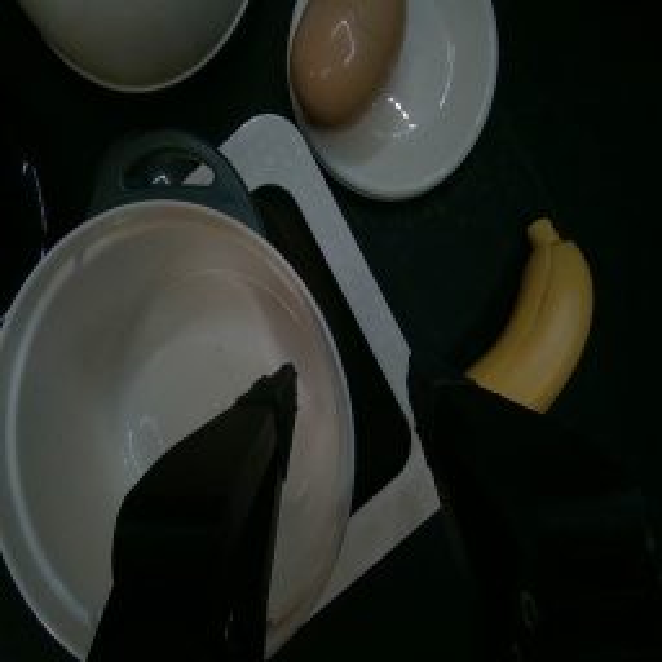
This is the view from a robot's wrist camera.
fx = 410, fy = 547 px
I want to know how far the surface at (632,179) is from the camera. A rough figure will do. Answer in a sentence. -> The distance between the lens and the surface at (632,179) is 21 centimetres.
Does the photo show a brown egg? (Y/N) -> Y
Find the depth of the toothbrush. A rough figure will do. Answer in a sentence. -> I can't find the toothbrush in this picture.
